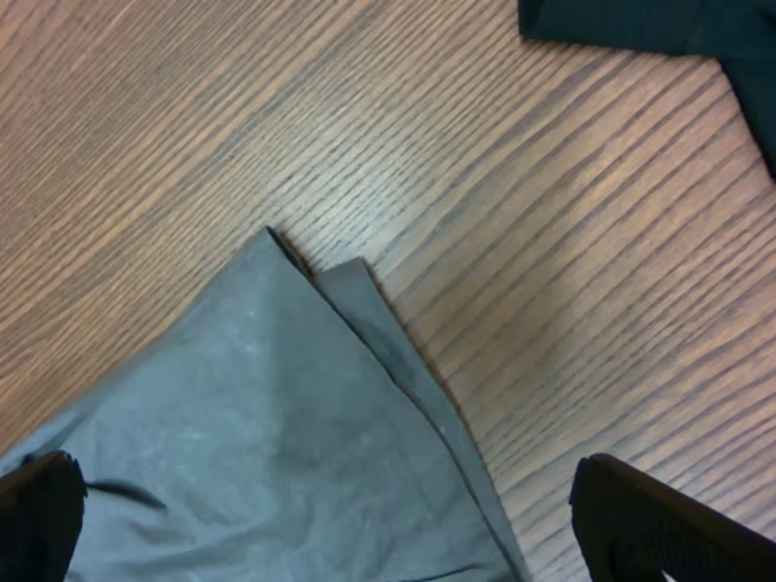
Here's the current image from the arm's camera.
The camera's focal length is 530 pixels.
**Question:** What's the remaining forward stroke to the dark cloth at [775, 39]?
**Answer:** About 6.3 in, forward only.

**Question:** In the end effector's frame, what's the up/down move from the current aim to the dark cloth at [775, 39]?
**Answer:** Go 3.0 in up.

**Question:** Could you work out how far sideways the hand needs to shift to line up with the dark cloth at [775, 39]?
**Answer:** About 7.0 in right, I think.

